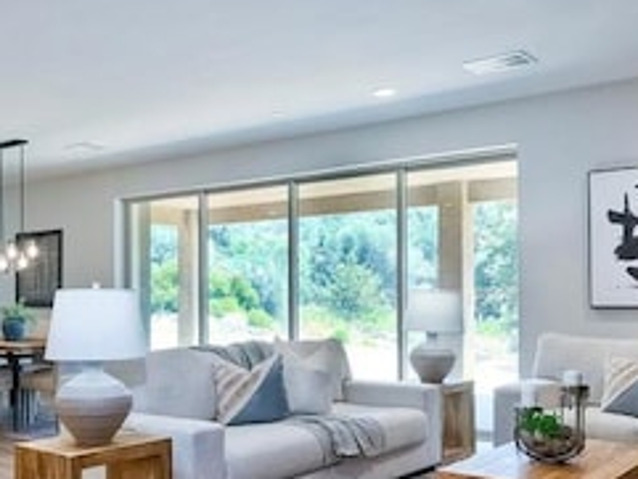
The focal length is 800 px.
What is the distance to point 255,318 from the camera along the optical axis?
759 cm

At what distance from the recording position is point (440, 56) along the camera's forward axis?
16.2ft

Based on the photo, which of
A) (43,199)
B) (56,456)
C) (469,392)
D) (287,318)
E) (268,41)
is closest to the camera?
(56,456)

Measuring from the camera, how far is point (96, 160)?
317 inches

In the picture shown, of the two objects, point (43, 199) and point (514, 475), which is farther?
point (43, 199)

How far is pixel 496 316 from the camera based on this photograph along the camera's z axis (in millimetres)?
6259

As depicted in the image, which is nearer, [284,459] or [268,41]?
[284,459]

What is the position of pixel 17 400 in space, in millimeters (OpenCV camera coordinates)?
(-2721, 1450, 6822)

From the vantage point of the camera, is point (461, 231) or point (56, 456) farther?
point (461, 231)

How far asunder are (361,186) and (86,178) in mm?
3370

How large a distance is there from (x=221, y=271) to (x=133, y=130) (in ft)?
5.90

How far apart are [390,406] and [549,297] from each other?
1.61 metres

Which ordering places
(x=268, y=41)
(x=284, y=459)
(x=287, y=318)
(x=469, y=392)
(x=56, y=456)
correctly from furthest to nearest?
(x=287, y=318)
(x=469, y=392)
(x=268, y=41)
(x=284, y=459)
(x=56, y=456)

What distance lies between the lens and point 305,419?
417 centimetres

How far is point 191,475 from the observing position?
10.9ft

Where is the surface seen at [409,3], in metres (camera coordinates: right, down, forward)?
(0.40, -1.12, 4.06)

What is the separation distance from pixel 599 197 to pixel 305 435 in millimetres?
2891

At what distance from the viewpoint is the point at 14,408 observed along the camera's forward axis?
22.2 feet

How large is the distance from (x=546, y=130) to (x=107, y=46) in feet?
10.4

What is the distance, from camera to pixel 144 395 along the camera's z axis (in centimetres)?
397

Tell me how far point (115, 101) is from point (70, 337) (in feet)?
10.1

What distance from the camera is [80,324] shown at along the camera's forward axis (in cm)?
306

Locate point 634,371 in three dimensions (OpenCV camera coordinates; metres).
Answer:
(1.80, 0.79, 4.94)
